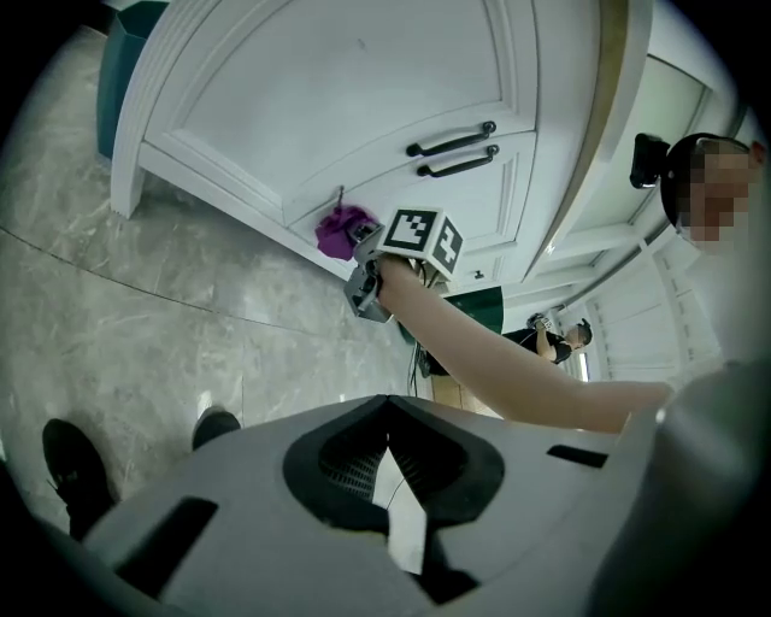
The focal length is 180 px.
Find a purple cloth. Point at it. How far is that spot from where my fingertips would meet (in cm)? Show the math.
Where the fingertips would meet: at (398, 389), depth ≈ 11.0 cm
Purple cloth: at (333, 239), depth ≈ 30.1 cm
Forward = object depth − fingertip depth = 30.1 − 11.0 = 19.1 cm
Right of the fingertips ≈ -10.0 cm
Down from the fingertips ≈ -17.1 cm
Total distance = √(forward² + right² + down²) = √(19.1² + (-10.0)² + (-17.1)²) = 27.5 cm
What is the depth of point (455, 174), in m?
0.23
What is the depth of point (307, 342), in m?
0.56
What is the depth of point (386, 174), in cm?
23.4
